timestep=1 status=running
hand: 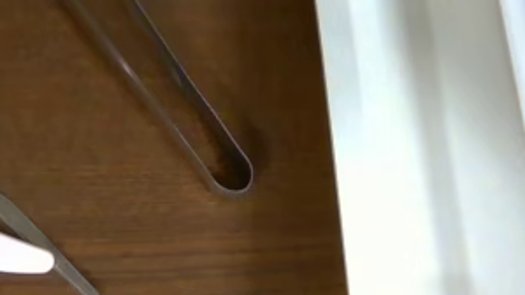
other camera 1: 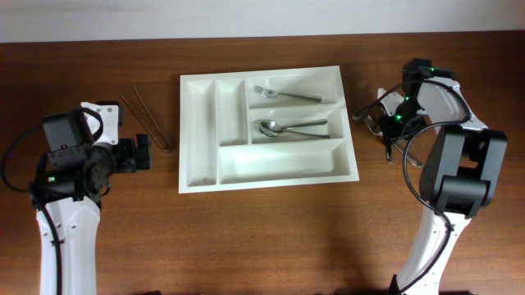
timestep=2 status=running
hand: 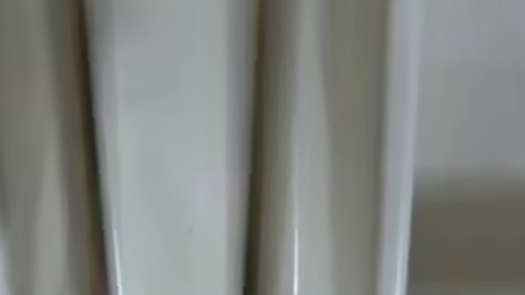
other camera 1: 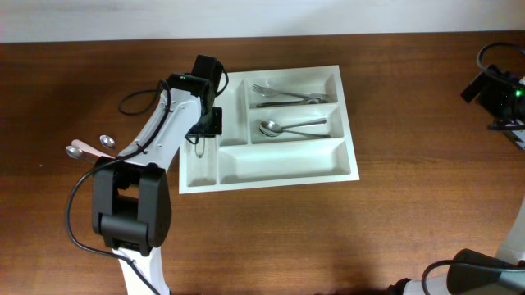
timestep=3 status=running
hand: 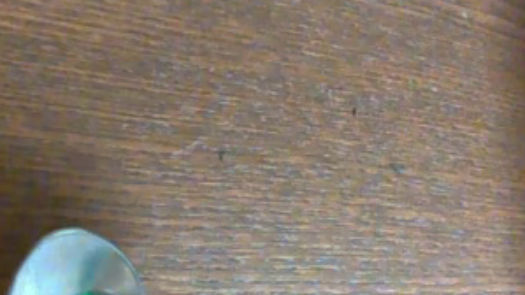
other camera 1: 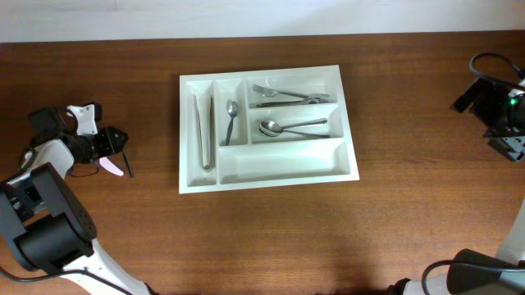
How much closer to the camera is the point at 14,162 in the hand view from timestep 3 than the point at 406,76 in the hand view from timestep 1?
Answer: 22.6 centimeters
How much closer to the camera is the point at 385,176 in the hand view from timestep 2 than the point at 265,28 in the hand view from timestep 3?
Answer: 3.3 centimeters
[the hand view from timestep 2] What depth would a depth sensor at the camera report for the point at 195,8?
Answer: 14.1 centimeters
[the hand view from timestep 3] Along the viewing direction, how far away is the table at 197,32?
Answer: 13.0 centimeters
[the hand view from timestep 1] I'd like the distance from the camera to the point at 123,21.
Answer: 31.1 centimeters
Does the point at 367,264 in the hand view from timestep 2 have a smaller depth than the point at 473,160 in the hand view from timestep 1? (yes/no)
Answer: yes
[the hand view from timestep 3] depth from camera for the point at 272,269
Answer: 13.2 centimeters
